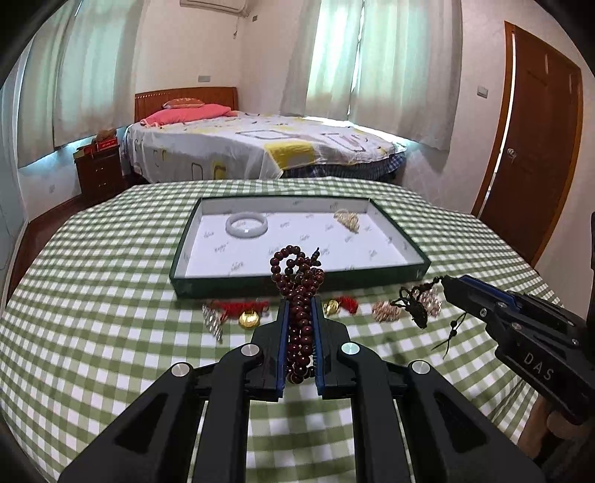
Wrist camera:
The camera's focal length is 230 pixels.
<question>how far apart pixel [139, 146] and the tray seen at [417, 251]
(in inches)</question>
<answer>Around 74.3 inches</answer>
<question>What's the additional depth of pixel [272, 211] compared with pixel [344, 359], in inches?</question>
<answer>Around 13.3 inches</answer>
<question>Which would the camera see as farther away: the tray seen at [417, 251] or pixel [180, 333]?</question>
<answer>The tray seen at [417, 251]</answer>
<question>How far does the camera sit from pixel [444, 78], in inches?</question>
<answer>Around 41.2 inches</answer>
<question>Pixel [234, 259]: less than 7.4 inches from camera? (yes/no)</question>
<answer>No</answer>
